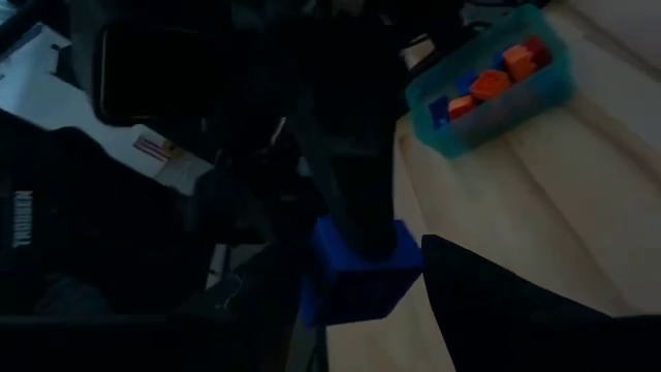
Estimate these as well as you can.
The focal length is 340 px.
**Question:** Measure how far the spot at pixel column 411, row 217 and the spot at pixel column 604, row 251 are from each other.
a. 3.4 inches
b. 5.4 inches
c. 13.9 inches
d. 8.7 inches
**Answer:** d. 8.7 inches

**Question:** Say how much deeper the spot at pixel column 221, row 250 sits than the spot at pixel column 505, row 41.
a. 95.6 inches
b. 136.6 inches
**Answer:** a. 95.6 inches

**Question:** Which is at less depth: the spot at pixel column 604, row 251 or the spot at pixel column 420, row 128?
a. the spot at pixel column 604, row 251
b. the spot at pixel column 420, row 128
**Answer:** a. the spot at pixel column 604, row 251

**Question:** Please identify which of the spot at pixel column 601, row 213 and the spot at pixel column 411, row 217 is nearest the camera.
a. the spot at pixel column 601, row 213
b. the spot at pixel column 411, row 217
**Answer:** a. the spot at pixel column 601, row 213

